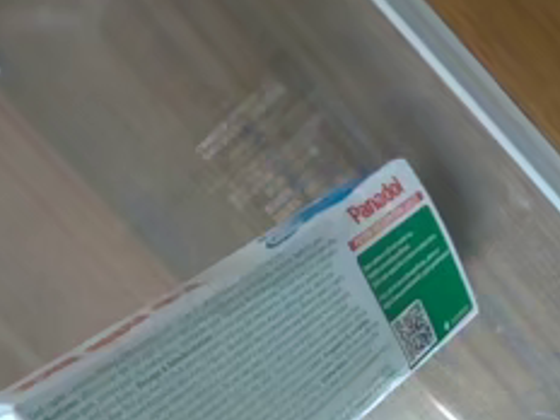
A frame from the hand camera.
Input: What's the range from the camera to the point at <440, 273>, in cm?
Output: About 20.2 cm.
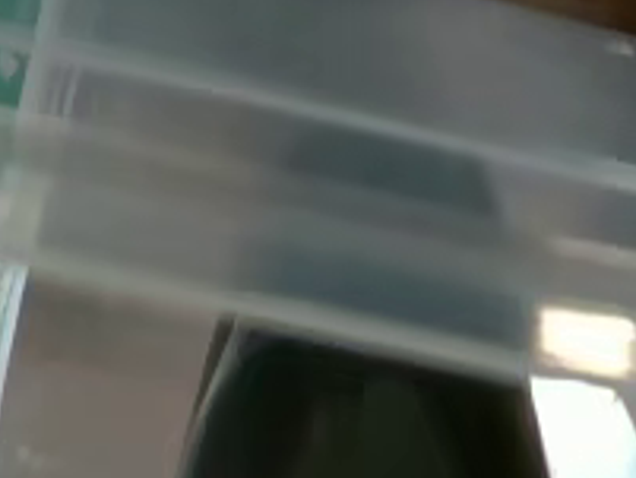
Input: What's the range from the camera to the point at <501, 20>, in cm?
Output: About 14.8 cm.
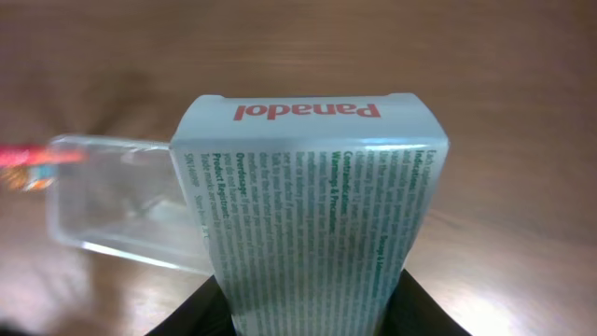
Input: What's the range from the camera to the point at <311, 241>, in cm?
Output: About 6.8 cm.
